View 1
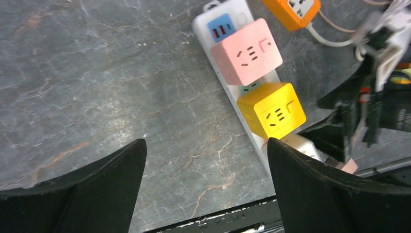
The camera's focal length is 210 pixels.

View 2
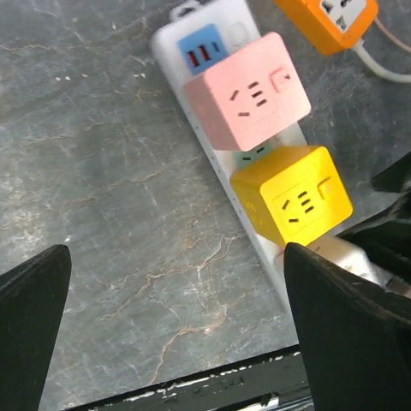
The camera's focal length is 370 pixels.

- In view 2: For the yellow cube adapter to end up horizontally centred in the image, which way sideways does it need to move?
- left
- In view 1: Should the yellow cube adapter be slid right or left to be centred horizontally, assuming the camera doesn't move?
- left
